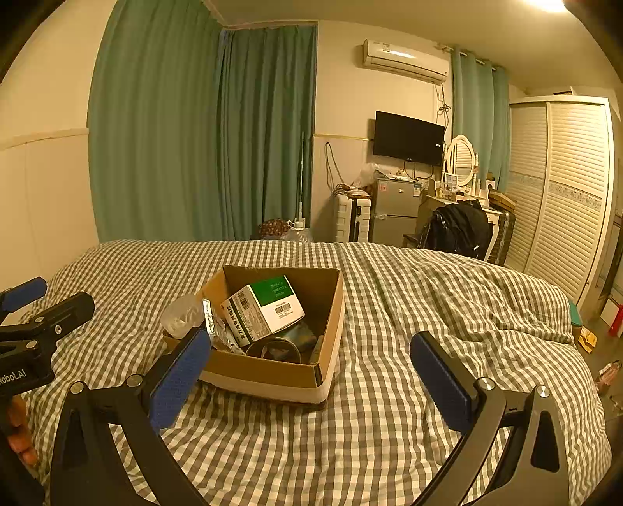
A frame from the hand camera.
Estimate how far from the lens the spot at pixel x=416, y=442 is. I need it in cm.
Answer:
22 centimeters
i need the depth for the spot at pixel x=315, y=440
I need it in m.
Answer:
0.23 meters
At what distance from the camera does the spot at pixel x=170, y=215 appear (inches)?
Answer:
54 inches
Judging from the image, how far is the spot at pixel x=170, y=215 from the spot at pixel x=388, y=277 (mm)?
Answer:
1430 millimeters
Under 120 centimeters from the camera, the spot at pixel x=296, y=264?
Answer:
yep
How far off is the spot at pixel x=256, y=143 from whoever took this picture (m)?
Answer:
2.11 meters
